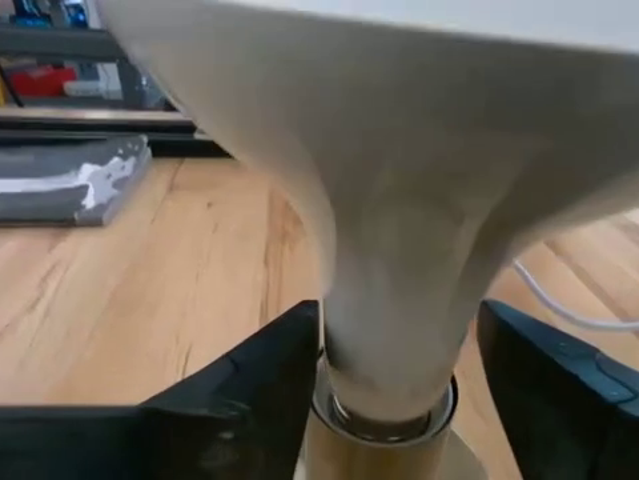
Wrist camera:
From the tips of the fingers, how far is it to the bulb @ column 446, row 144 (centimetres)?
Roughly 6.8 cm
